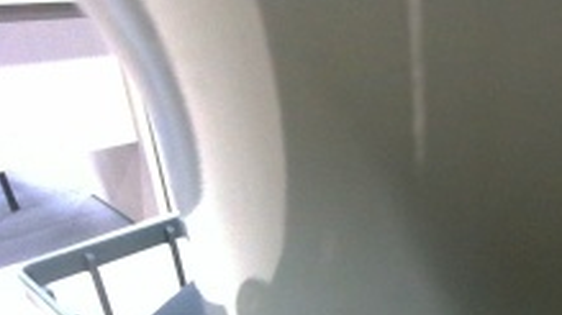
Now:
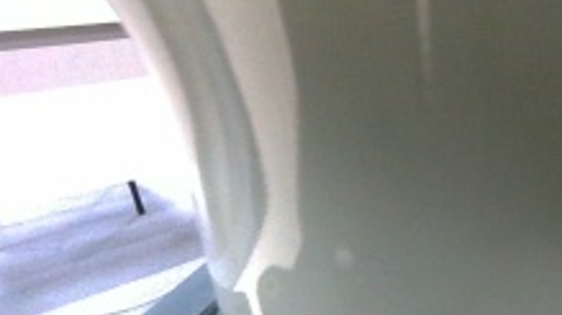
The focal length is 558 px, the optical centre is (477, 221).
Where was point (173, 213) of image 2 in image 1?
[52, 209]
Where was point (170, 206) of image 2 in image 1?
[50, 201]
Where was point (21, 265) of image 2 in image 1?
out of view
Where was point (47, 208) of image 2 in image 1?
out of view
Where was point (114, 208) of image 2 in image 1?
out of view
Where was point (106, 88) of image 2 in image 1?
out of view
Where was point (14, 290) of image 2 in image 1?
out of view
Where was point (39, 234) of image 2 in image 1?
out of view
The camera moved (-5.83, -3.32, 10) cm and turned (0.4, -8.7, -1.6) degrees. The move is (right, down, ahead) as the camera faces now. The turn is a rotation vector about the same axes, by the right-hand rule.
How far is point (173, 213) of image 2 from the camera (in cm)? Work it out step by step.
Match in image 1: (52, 209)
Lens distortion: small
With the camera's turn undone = (52, 209) rotated by (-0.4, 8.7, 1.6) degrees = (173, 204)
Disparity in y = 204 - 213 = -9 px, too small to triangulate
Depth ≈ 191.2 cm
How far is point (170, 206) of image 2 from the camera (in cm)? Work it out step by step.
Match in image 1: (50, 201)
Lens distortion: small
With the camera's turn undone = (50, 201) rotated by (-0.4, 8.7, 1.6) degrees = (172, 197)
Disparity in y = 197 - 206 = -9 px, too small to triangulate
Depth ≈ 196.4 cm
